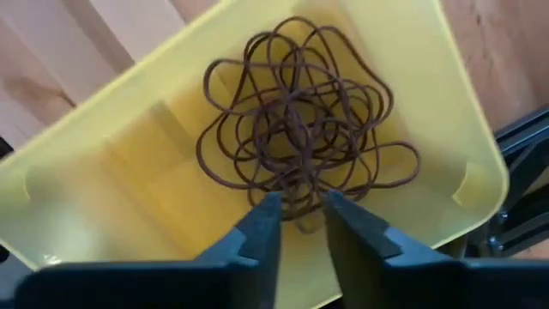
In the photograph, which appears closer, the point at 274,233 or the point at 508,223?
the point at 274,233

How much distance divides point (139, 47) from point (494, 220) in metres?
0.20

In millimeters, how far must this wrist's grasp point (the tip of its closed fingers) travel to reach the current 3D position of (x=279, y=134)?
65

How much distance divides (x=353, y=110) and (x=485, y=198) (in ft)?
0.26

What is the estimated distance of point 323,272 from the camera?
5.93 inches

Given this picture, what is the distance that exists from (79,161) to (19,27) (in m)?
0.08

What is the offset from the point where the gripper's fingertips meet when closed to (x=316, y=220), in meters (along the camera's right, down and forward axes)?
(0.013, 0.024, 0.071)

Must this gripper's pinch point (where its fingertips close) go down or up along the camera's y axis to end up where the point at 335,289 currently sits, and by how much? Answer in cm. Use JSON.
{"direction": "down", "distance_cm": 5.0}

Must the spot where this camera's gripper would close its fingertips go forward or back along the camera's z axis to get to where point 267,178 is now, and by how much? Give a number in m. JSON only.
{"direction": "forward", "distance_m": 0.066}

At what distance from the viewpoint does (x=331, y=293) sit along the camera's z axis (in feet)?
0.46

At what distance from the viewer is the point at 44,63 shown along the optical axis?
0.500ft

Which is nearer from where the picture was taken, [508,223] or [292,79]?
[292,79]

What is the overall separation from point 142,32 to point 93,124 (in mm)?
63

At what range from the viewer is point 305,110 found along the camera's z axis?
0.16 meters

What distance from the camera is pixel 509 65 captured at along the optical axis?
0.527 ft

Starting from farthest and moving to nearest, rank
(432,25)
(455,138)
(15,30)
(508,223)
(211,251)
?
(508,223) → (15,30) → (455,138) → (432,25) → (211,251)

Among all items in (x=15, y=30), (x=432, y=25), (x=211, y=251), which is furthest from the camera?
(x=15, y=30)

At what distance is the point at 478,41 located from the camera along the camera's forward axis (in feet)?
0.51

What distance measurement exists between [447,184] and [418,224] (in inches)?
1.04

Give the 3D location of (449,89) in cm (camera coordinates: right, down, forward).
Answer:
(6.6, -2.5, 10.8)

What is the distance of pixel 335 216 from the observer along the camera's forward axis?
0.283 feet

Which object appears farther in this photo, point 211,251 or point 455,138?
point 455,138

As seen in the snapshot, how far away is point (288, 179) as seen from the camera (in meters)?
0.17

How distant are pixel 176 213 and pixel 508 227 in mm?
214

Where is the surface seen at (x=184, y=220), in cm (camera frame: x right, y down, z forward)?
(-6.3, 4.4, 18.5)

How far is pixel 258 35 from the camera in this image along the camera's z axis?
5.84 inches

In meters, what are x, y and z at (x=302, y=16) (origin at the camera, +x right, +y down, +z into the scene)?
(0.012, -0.074, 0.148)
